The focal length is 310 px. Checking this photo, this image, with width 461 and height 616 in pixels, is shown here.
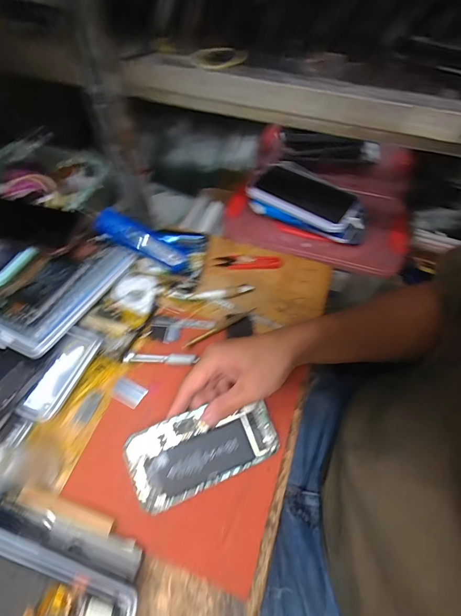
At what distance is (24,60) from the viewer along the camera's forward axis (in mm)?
378

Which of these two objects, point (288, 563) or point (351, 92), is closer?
point (351, 92)

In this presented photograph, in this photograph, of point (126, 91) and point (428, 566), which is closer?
point (428, 566)

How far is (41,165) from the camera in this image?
529 mm

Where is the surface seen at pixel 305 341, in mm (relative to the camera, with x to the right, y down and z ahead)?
(77, 35, 325)

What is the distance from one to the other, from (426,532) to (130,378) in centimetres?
32.2

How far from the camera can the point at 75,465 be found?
1.103ft

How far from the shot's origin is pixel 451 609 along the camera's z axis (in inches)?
9.14

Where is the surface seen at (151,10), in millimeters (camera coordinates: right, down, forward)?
(-84, -318, 336)

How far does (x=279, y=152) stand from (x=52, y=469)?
24.95 inches

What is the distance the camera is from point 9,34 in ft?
1.175

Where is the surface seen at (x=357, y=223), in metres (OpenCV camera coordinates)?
(0.202, -0.134, 0.499)

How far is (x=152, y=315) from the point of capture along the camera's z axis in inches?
16.66

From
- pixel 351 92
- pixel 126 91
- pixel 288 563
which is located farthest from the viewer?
pixel 288 563

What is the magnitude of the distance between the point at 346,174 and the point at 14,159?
1.904ft

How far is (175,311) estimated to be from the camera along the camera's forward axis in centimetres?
42.7

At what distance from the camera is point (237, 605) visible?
10.88 inches

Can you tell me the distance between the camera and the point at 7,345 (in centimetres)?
35.7

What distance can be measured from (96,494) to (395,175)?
69.3cm

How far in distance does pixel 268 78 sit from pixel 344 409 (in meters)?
0.423

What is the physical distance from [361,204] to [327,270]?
0.544 ft

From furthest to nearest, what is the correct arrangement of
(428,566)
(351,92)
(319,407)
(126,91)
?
(319,407), (126,91), (351,92), (428,566)
